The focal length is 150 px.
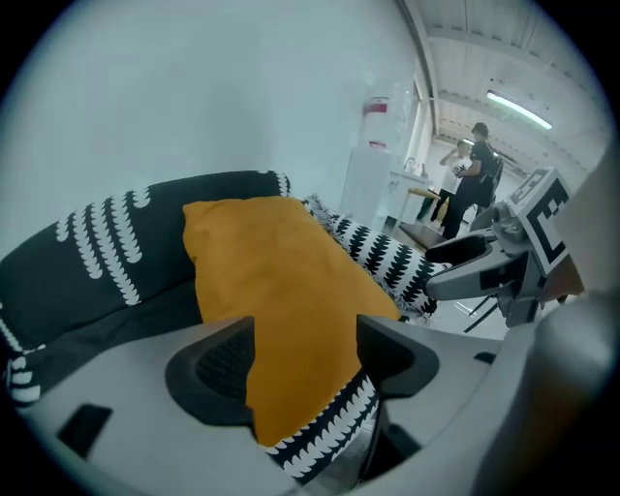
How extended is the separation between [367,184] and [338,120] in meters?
0.438

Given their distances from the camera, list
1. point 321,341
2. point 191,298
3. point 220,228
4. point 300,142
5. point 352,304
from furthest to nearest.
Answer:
point 300,142, point 191,298, point 220,228, point 352,304, point 321,341

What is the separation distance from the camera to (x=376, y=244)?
1.320 ft

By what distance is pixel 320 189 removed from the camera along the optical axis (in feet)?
2.816

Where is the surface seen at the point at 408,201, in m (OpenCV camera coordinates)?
(0.690, -0.301, 0.889)

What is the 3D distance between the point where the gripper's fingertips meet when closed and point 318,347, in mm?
128

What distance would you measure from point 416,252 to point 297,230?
1.077 ft

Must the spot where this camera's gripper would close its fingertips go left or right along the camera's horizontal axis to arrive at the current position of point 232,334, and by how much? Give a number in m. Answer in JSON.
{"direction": "left", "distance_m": 0.045}

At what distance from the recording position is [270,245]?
0.308 metres

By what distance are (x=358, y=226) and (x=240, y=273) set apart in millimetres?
376

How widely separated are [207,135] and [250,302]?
51.4 centimetres

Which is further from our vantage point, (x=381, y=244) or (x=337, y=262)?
(x=381, y=244)

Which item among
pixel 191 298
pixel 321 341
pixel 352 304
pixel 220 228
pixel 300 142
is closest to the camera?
pixel 321 341

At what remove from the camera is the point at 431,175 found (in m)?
3.820

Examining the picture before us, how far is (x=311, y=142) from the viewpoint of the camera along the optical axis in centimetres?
65.4

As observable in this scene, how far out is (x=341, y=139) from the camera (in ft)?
2.560

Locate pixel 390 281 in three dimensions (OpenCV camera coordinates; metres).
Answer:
(0.234, 0.107, 0.382)

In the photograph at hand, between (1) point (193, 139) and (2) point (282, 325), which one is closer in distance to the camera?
(2) point (282, 325)

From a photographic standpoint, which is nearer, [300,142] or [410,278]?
[410,278]

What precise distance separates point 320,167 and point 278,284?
0.741m

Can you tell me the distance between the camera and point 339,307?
0.802ft

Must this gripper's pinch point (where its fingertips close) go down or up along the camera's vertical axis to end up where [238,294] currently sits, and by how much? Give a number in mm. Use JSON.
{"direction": "down", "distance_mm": 28}

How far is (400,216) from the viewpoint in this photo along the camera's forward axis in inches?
37.89

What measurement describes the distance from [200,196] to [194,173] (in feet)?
0.305

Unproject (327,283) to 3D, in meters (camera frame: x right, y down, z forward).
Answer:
(0.036, 0.076, 0.276)

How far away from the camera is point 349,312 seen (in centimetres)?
24.2

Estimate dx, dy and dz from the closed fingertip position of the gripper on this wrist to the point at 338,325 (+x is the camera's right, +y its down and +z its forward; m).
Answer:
(0.040, 0.081, 0.110)
